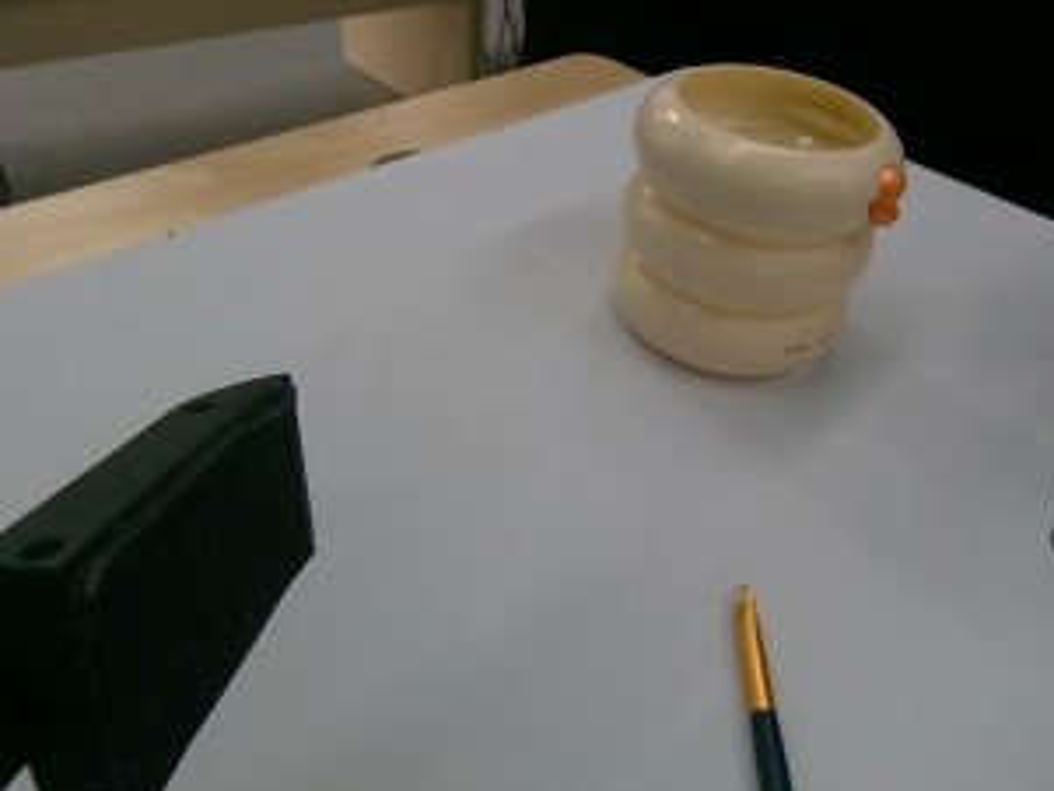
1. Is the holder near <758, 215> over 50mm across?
Yes
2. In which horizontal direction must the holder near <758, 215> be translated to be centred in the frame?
Left
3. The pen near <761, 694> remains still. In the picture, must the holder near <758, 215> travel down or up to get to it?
Down
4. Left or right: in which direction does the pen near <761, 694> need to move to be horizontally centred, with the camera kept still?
Left
